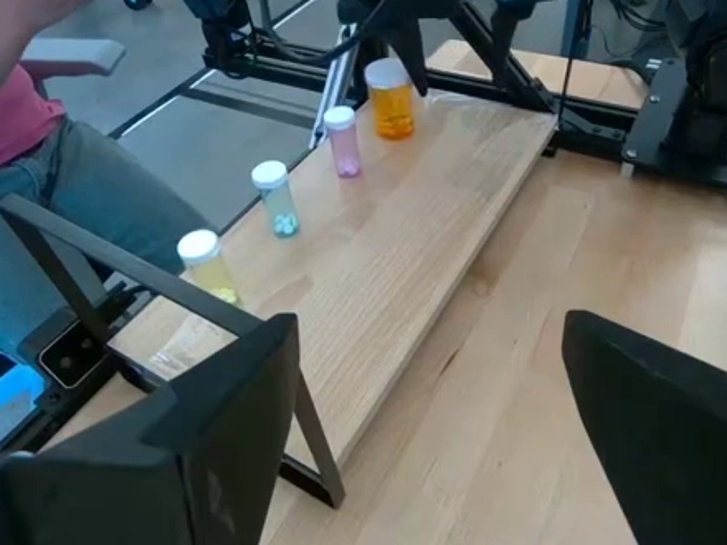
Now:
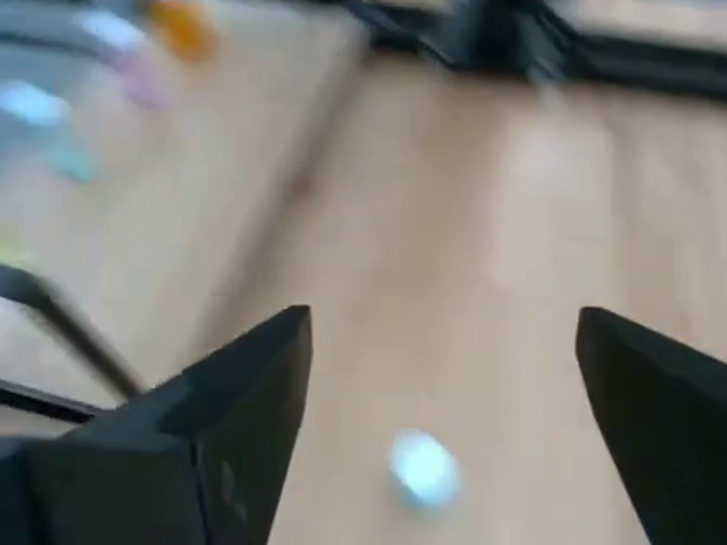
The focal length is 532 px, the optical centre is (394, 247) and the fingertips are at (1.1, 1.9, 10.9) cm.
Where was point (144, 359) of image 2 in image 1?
[333, 407]
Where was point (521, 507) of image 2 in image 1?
out of view
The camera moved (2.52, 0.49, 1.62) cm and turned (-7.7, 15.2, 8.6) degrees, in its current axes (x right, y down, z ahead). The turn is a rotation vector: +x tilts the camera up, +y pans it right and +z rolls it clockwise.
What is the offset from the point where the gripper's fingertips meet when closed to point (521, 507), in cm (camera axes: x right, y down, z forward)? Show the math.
In image 1: out of view, so can't triangulate
Estimated depth ≈ 30.5 cm
Right of the camera ≈ 7.3 cm
Down from the camera ≈ 15.1 cm
Offset = (right, down, depth) - fingertips = (7.3, 15.1, 30.5) - (1.1, 1.9, 10.9) = (6.2, 13.2, 19.6) cm
Is that point where the fingertips would close? no
